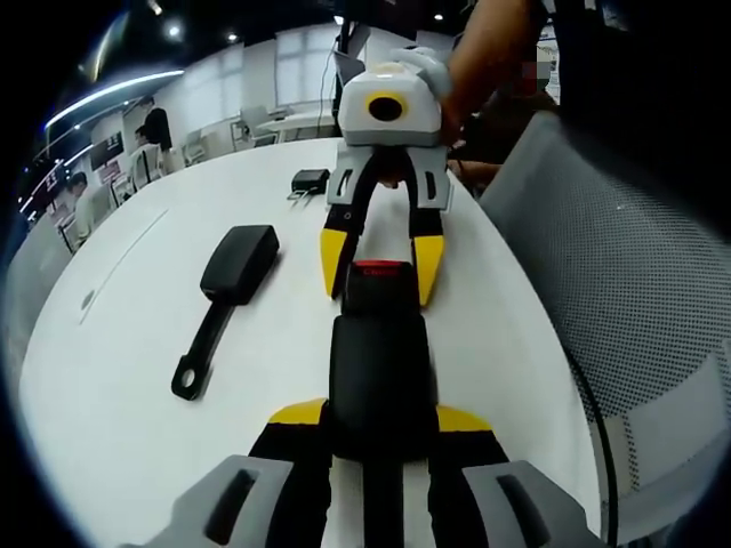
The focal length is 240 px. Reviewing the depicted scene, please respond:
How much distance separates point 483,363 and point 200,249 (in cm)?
30.0

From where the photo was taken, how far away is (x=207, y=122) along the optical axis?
263.1 cm

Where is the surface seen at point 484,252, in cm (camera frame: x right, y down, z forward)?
(11.4, -3.7, 23.0)

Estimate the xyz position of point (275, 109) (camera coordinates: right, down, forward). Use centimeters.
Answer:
(-167.7, -305.0, 297.8)

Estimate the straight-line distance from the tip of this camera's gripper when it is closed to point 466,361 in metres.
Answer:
0.07

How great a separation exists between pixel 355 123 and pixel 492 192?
23.8 cm

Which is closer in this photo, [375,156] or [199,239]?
[375,156]

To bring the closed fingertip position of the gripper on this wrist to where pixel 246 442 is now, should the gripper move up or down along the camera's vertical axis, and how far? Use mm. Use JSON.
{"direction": "down", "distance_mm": 29}

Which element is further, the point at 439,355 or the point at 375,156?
the point at 375,156

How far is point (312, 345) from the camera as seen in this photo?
15.1 centimetres

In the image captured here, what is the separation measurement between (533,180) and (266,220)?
320 millimetres

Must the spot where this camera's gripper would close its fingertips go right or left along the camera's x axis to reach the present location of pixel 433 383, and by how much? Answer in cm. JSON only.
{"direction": "right", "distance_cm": 3.2}

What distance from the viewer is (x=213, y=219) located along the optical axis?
0.878 ft

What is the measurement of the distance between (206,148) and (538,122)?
4.39 metres

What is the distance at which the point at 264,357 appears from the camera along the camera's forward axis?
142mm

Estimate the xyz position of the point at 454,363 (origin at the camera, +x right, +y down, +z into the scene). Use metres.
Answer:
(0.052, 0.049, 0.146)

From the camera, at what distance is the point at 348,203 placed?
0.18 m

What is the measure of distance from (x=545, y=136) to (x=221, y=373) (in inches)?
15.70

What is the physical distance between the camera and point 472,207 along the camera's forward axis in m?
0.30

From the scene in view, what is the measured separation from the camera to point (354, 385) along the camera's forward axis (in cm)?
10.3

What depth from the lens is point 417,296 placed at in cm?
16.0

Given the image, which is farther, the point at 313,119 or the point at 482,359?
the point at 313,119

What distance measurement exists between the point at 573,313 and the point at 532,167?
0.18 m

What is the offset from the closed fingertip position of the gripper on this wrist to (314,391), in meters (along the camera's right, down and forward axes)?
(-0.039, 0.002, 0.014)

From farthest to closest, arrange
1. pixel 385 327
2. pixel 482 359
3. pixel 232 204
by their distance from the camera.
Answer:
pixel 232 204, pixel 482 359, pixel 385 327

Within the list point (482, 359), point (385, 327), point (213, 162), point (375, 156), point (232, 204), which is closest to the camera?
point (385, 327)

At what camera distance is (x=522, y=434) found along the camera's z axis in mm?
109
